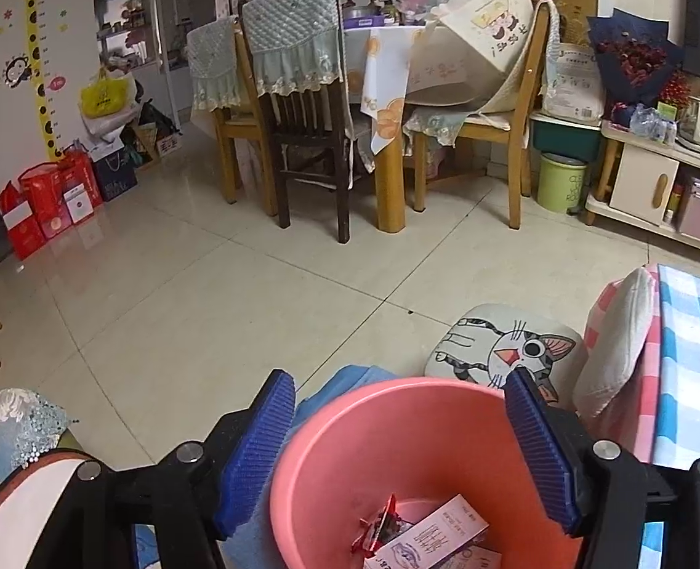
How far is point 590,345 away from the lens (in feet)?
1.86

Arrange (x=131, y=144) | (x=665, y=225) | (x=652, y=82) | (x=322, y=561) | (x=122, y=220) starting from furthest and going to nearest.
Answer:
(x=131, y=144) → (x=122, y=220) → (x=665, y=225) → (x=652, y=82) → (x=322, y=561)

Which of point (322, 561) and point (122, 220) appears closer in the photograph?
point (322, 561)

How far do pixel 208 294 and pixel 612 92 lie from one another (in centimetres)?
172.6

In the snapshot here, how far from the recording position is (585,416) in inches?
14.80

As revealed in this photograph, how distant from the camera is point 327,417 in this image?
27.4cm

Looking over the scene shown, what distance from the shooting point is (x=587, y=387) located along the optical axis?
37.5 cm

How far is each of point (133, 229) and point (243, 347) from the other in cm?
125.6

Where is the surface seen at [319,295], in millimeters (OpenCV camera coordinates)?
(-97, 34, 1213)

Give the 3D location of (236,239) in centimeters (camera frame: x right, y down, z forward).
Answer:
(-48.9, -18.8, 157.1)

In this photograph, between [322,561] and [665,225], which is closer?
[322,561]

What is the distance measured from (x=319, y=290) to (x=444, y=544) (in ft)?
3.16

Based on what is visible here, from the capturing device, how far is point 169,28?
3.75 metres

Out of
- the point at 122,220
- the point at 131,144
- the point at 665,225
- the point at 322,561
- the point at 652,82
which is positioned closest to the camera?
the point at 322,561

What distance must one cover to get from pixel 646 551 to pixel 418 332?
34.22 inches

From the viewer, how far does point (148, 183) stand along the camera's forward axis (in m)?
2.39

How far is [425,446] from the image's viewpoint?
0.34m

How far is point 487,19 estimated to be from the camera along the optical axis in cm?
89.5

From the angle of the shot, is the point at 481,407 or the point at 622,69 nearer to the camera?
the point at 481,407

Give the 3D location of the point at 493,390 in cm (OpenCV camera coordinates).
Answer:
(11.1, 8.5, 27.6)

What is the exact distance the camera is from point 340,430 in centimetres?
28.1

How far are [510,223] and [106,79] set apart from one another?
283.6 centimetres

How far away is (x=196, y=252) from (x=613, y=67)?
1846mm
